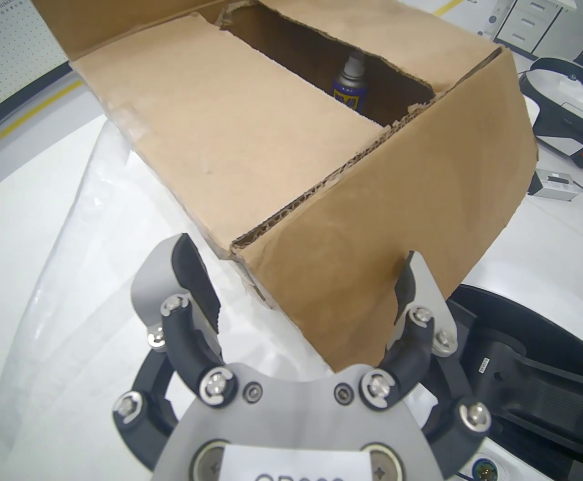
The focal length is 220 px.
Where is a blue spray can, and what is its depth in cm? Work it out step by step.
Position in the image: (349, 87)
Edges: (335, 78), (365, 82)
Span in the image = sqrt((365 - 335)^2 + (82 - 78)^2) = 30 px
Actual span ≈ 3.6 cm
Distance from the camera = focal length * actual span / span in the image = 220 * 3.6 / 30 = 26.4 cm
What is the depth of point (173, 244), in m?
0.099
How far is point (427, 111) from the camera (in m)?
0.121
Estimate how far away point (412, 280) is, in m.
0.101
